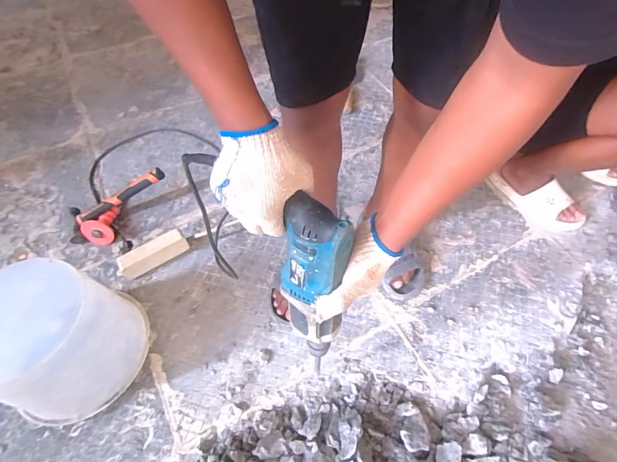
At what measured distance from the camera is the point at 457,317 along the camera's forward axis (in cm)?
84.1

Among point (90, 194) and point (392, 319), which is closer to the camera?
point (392, 319)

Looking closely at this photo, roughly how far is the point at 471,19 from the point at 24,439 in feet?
3.448

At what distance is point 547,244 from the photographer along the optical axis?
0.936 metres

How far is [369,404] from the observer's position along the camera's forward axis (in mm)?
780

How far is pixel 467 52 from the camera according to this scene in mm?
447

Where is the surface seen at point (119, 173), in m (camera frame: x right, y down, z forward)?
(-0.571, -0.178, 1.126)

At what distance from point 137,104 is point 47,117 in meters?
0.319

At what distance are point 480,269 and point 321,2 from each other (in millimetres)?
734

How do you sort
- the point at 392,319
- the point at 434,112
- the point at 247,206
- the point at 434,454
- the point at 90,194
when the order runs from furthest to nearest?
1. the point at 90,194
2. the point at 392,319
3. the point at 434,454
4. the point at 434,112
5. the point at 247,206

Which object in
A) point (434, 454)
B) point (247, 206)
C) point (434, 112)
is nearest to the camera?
point (247, 206)

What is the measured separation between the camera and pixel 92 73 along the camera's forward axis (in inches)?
57.12

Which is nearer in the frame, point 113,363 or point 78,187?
point 113,363

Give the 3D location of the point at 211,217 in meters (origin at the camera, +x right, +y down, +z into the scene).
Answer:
(-0.264, -0.042, 1.020)

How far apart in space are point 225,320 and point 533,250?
0.806m

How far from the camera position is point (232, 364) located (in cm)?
81.1

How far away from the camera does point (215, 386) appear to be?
0.789 m

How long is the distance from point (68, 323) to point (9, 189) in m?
0.732

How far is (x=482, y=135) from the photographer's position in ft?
1.035

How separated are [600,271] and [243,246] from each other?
939 mm

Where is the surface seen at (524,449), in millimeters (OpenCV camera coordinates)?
(432, 433, 727)

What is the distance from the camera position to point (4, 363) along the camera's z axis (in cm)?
60.8

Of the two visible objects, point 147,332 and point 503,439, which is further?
point 147,332
